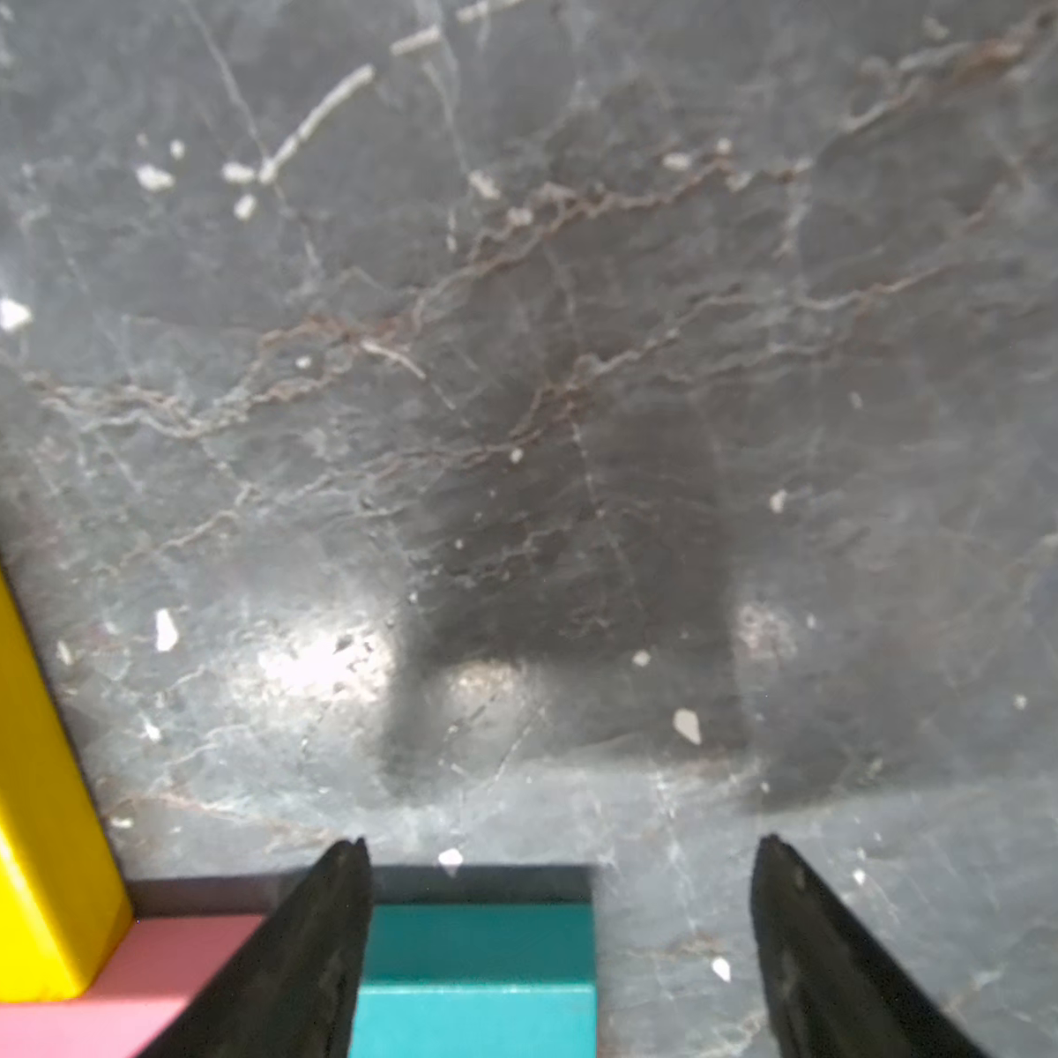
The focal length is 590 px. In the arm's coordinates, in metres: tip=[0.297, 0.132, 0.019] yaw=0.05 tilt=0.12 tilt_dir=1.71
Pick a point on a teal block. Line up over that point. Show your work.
Teal block: at (479, 972)
Spot straight below the gripper: (579, 812)
Gap right in the image: about -0.017 m
Gap up in the image: about -0.023 m
Image right, in the arm's axes = (cos(yaw), sin(yaw)) = (cos(0.05), sin(0.05)) = (0.999, 0.050)
Image up, in the arm's axes = (-sin(yaw), cos(yaw)) = (-0.050, 0.999)
Move = gap right * image right + gap up * image up = -0.017 * (0.999, 0.050) + (-0.023) * (-0.050, 0.999) = (-0.016, -0.024) m
Goal = tip + move = (0.297, 0.132) + (-0.016, -0.024) = (0.281, 0.108) m
Distance to move = sqrt((-0.016)^2 + (-0.024)^2) = 0.029 m
Lined up to begin with (within 0.02 m)? 0.029 >= 0.02, so no
